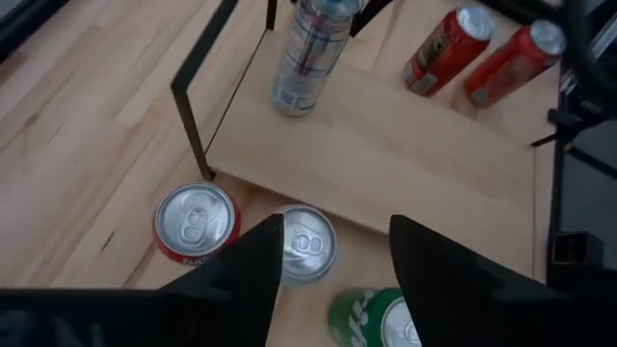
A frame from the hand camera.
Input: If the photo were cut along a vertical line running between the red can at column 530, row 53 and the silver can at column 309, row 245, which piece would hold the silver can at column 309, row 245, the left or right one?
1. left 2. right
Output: 1
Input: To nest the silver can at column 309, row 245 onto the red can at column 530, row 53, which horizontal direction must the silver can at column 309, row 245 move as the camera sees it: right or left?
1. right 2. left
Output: 1
